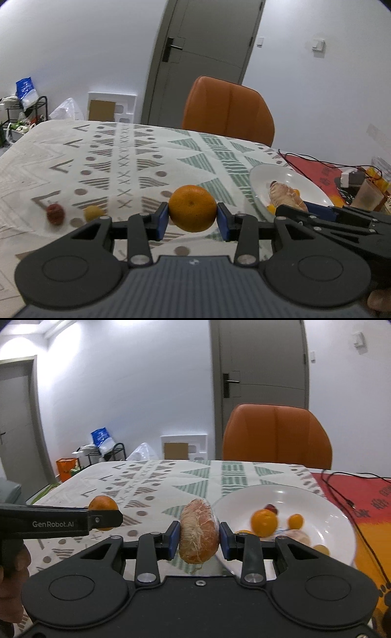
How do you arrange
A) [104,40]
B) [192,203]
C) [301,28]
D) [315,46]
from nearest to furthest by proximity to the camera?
[192,203] < [315,46] < [301,28] < [104,40]

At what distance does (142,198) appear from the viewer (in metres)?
0.239

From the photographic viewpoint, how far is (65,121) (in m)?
0.384

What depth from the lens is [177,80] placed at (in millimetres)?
1521

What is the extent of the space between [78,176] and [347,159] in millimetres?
1035

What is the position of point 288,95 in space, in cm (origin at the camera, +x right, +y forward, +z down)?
(66.2, 107.7, -47.5)

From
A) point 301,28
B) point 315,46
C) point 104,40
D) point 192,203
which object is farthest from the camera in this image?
point 104,40

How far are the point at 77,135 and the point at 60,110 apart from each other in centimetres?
126.2

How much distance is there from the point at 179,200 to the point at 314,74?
1182 mm

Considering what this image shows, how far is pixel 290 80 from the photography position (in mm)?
1043

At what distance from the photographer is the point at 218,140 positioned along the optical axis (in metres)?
0.503

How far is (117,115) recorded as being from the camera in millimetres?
1520

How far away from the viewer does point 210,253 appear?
7.72 inches

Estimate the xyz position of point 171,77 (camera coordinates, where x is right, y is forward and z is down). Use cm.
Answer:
(-20.5, 149.3, -76.3)

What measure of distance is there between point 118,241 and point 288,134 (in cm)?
120.5

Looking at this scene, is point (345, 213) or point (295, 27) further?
point (295, 27)

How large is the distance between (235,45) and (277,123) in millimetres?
889

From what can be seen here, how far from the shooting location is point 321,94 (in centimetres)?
80.8

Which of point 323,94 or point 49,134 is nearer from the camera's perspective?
point 49,134

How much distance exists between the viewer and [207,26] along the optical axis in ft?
4.227

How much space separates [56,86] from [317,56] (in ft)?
6.892

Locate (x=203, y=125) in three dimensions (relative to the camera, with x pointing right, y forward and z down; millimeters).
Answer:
(37, 705, -146)

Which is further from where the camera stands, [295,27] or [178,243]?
[295,27]
